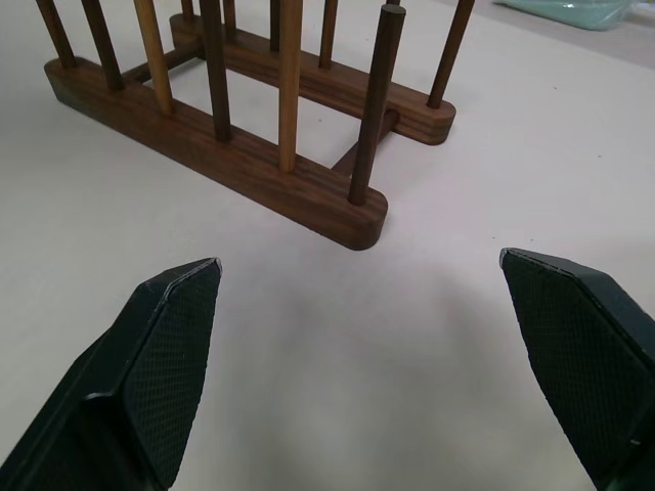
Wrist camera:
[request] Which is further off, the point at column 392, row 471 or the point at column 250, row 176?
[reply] point at column 250, row 176
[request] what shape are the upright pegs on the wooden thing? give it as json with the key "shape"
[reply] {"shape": "cylinder"}
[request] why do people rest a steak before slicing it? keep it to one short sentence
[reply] resting helps the meat hold on to more of its juices when it's cut.
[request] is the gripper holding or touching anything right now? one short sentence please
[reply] no, the jaws are open with nothing between them.
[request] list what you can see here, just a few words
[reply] wooden rack, teal plastic-looking item, white surface, gripper jaws
